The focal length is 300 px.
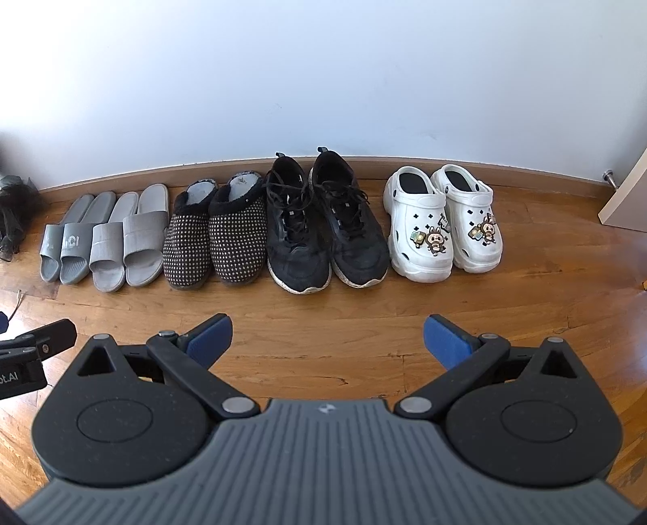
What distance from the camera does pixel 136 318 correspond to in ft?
1.526

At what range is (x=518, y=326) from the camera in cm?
49.2

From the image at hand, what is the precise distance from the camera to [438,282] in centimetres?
54.5
